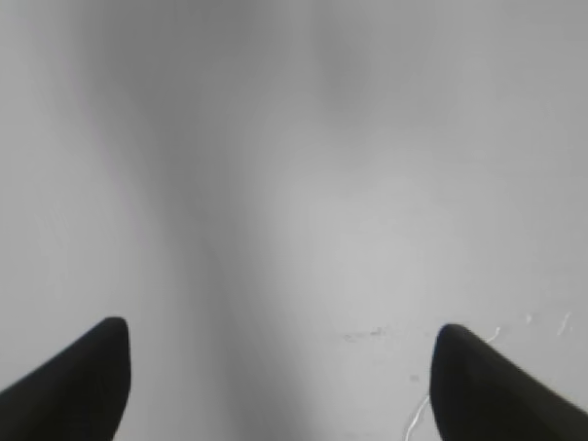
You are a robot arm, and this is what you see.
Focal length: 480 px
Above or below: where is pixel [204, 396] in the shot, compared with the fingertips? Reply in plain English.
In the shot, pixel [204, 396] is below the fingertips.
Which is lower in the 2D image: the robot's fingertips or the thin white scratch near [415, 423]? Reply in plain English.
The thin white scratch near [415, 423] is lower in the 2D image.
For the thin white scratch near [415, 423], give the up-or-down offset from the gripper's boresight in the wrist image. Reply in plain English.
About 121mm down.
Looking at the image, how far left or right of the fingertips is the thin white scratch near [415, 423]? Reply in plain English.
Roughly 71mm to the right for the thin white scratch near [415, 423].
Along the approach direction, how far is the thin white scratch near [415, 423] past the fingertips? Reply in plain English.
99mm more.
